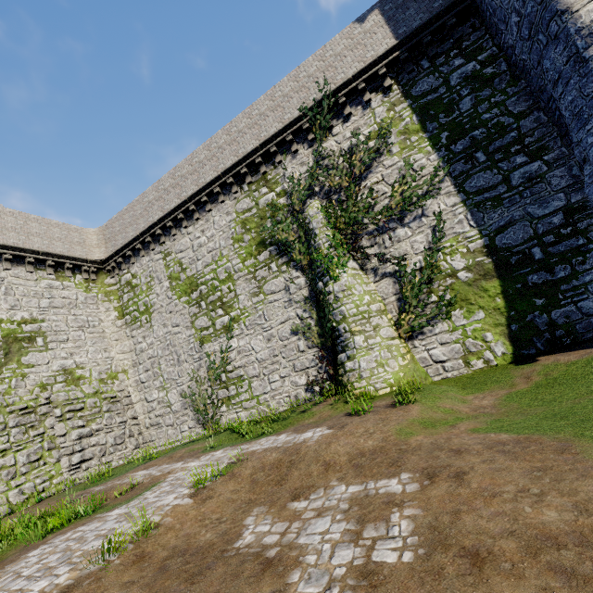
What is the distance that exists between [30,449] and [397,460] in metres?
16.5

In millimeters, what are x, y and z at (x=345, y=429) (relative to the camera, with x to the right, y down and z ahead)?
(1341, 3665, 8172)

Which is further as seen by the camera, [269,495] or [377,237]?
[377,237]

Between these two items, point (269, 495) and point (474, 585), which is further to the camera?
point (269, 495)

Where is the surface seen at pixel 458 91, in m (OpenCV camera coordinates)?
(6.63, -8.42, 12.16)

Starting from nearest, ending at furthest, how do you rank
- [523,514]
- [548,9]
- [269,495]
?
[523,514] < [269,495] < [548,9]

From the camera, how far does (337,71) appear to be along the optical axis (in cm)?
1402

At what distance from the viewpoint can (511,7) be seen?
1008 centimetres

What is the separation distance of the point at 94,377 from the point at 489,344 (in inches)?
815

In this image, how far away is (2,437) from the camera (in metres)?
13.0

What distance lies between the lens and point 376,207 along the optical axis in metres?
13.2

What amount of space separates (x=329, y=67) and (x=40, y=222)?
19.0m

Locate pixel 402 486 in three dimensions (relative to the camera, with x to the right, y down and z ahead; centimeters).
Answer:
(182, 327, 509)

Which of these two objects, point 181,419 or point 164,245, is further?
point 164,245

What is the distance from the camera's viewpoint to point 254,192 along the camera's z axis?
53.1 feet

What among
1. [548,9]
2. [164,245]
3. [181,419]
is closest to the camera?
[548,9]

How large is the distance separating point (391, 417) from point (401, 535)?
4347 millimetres

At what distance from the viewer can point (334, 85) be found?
14.0 m

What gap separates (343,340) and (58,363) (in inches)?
624

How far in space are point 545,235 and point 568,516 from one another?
33.7ft

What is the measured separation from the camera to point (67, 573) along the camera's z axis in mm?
5207

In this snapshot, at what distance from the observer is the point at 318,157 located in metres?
14.7

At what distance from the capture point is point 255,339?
1547cm
